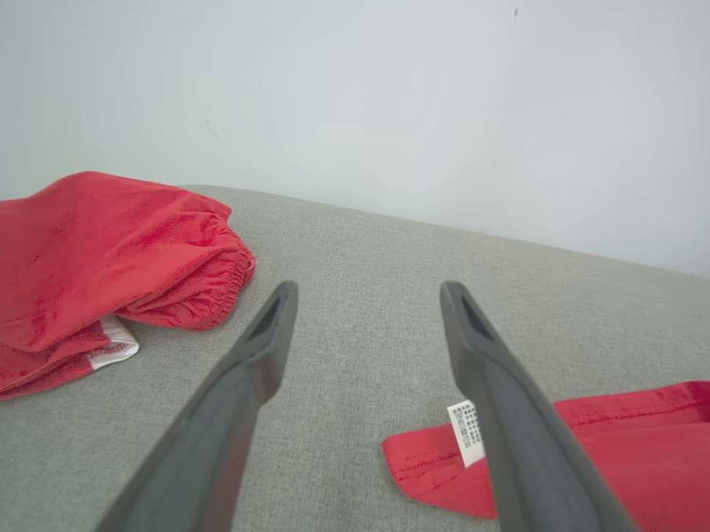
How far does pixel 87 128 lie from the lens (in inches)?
21.87

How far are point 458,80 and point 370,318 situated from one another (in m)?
0.379

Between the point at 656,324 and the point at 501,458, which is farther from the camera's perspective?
the point at 656,324

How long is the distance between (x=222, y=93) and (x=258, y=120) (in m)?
0.058

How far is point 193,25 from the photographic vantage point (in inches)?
18.74

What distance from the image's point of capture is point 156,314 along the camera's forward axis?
0.702 ft

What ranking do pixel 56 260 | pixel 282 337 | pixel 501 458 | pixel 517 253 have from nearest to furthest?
pixel 501 458 < pixel 282 337 < pixel 56 260 < pixel 517 253

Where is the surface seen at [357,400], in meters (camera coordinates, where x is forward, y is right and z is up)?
(0.210, 0.001, -0.081)

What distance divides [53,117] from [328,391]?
0.638 m

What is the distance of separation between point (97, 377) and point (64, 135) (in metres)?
0.542

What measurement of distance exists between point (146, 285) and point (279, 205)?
0.223 m

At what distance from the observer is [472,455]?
0.166 metres

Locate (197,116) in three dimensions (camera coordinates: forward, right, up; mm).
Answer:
(534, -230, 219)

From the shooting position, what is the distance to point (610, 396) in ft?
0.751

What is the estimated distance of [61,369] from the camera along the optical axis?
202mm

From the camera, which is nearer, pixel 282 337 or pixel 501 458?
pixel 501 458

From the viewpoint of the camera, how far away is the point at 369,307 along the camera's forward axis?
27.4cm

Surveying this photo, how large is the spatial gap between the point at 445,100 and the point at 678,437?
1.496 feet

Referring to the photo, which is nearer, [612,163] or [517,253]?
[517,253]

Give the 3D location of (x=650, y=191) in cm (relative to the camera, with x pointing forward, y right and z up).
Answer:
(52.8, 45.1, 11.4)

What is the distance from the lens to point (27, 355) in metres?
0.200

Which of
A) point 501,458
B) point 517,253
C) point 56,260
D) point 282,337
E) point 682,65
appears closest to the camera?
point 501,458

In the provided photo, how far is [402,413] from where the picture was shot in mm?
206
